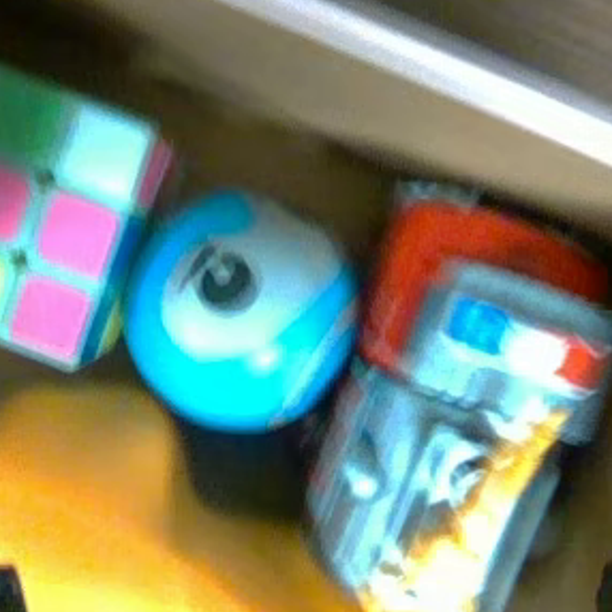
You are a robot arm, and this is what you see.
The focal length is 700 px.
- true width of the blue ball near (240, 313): 5.6 cm
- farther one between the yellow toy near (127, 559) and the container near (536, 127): The yellow toy
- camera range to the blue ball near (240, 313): 16.2 cm
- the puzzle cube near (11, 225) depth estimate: 15.5 cm
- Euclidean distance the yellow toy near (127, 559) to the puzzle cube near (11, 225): 8.0 cm
